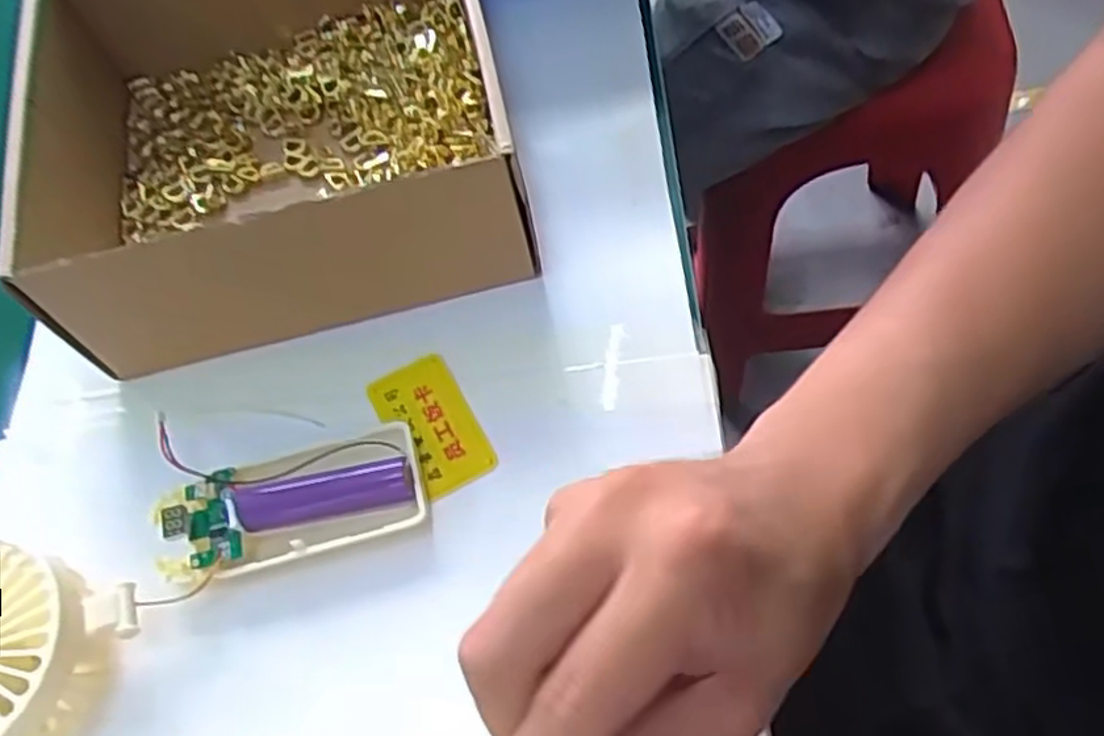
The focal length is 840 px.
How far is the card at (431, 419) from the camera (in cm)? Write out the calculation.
Endpoints: (399, 367), (464, 486)
True size ≈ 5.7 cm
Size in pixels = √((464 - 399)² + (486 - 367)²) = 136 px
Distance = focal length × true size / size in pixels = 840 × 5.7 / 136 = 35.2 cm
